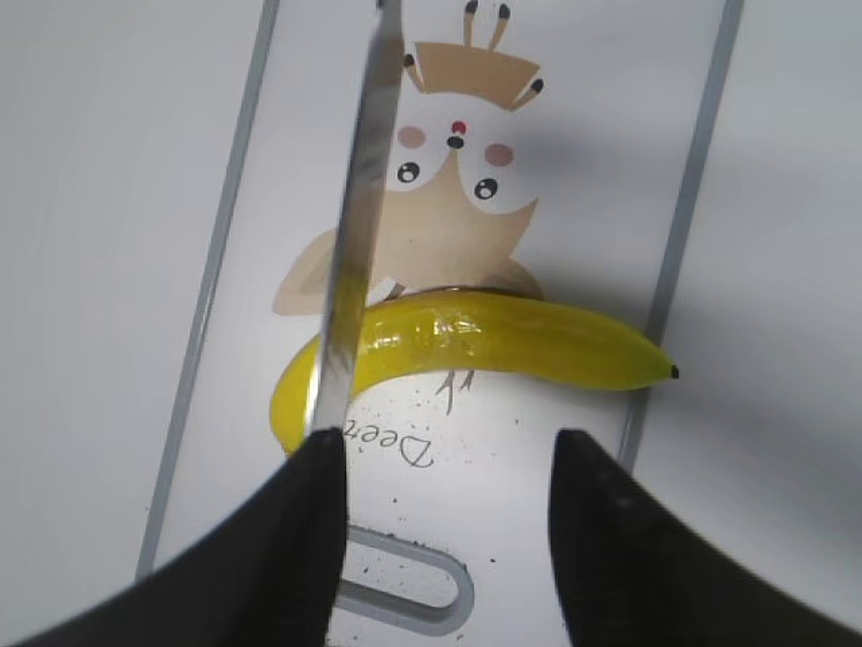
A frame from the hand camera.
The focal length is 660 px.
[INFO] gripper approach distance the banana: 17 centimeters
